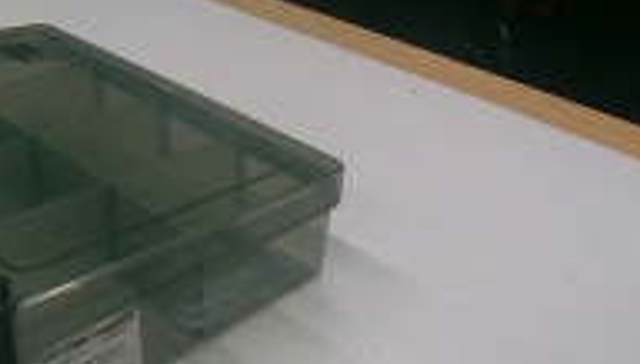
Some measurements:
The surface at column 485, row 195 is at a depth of 0.350 metres.
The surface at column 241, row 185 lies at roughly 0.254 metres from the camera.
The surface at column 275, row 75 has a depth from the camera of 0.460 metres.
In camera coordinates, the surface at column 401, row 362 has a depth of 0.243 metres.
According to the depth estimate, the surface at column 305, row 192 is 0.243 metres from the camera.
